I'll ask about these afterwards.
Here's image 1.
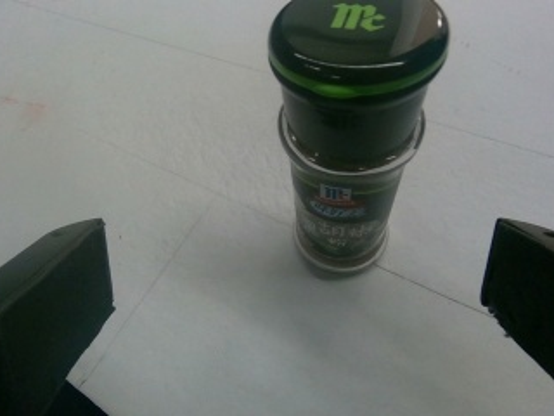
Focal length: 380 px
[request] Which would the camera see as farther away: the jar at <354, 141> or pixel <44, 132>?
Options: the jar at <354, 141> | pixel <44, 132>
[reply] pixel <44, 132>
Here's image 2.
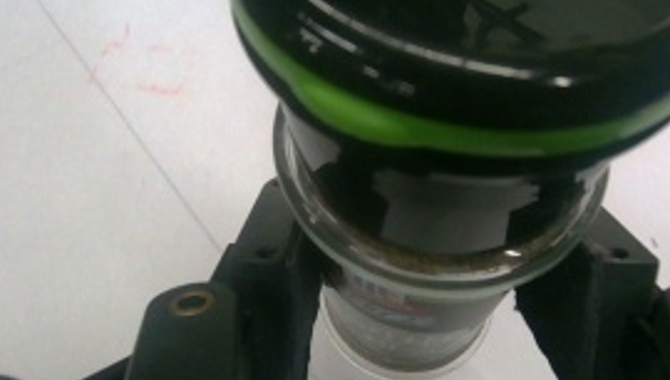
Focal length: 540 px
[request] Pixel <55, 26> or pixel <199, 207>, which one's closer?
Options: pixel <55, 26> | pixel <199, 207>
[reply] pixel <199, 207>
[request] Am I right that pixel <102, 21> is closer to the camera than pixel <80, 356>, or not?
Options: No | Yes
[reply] No
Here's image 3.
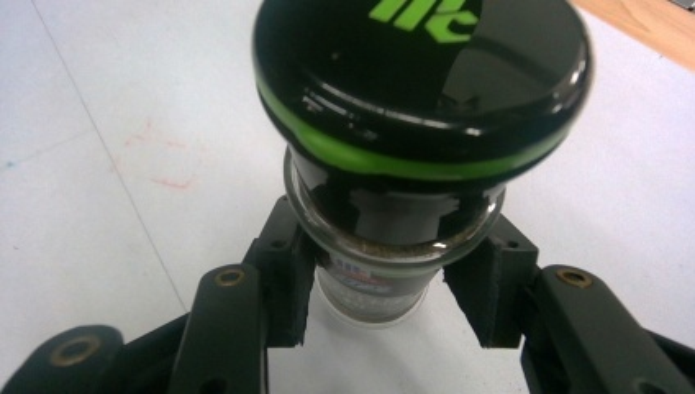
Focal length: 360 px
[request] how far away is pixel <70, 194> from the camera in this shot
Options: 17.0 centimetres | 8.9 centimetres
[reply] 17.0 centimetres
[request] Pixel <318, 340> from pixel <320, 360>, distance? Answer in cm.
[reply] 0.7 centimetres
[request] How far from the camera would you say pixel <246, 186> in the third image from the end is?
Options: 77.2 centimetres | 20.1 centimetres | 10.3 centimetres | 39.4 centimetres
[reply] 20.1 centimetres
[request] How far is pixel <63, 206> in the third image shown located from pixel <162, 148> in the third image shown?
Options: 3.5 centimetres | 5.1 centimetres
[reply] 5.1 centimetres
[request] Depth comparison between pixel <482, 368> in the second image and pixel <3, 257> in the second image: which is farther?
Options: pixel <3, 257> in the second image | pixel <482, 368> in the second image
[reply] pixel <3, 257> in the second image
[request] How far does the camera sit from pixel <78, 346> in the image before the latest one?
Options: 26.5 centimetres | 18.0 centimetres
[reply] 18.0 centimetres
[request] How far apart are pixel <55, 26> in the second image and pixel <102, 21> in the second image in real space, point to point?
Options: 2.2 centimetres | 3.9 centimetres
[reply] 2.2 centimetres
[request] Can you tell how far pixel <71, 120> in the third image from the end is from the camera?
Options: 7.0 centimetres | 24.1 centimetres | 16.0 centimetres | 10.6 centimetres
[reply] 24.1 centimetres
